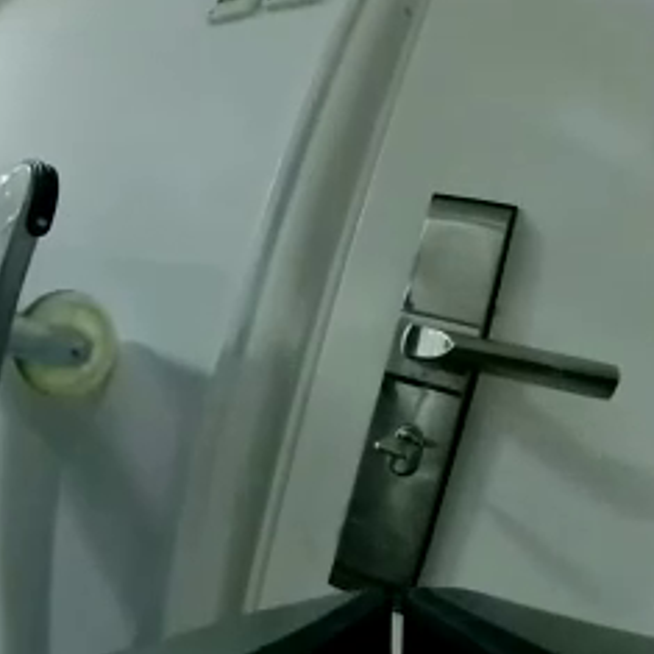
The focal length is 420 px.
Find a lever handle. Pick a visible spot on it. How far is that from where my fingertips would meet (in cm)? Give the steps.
Where the fingertips would meet: at (413, 579), depth ≈ 11.0 cm
Lever handle: at (424, 343), depth ≈ 25.8 cm
Ahead = object depth - fingertip depth = 25.8 - 11.0 = 14.8 cm
Right of the fingertips ≈ 1.7 cm
Down from the fingertips ≈ -8.0 cm
Distance = sqrt(ahead^2 + right^2 + down^2) = sqrt(14.8^2 + 1.7^2 + (-8.0)^2) = 16.9 cm
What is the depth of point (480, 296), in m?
0.300
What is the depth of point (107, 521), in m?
0.455
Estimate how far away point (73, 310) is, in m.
0.404
